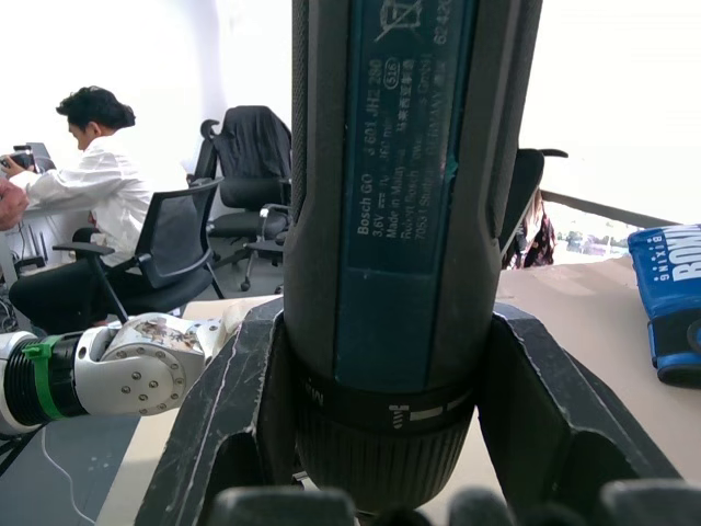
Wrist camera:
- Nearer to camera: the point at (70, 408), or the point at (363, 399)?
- The point at (363, 399).
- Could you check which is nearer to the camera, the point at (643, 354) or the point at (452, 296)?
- The point at (452, 296).
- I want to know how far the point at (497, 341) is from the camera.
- Approximately 74 millimetres.
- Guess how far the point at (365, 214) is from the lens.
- Approximately 60 millimetres.
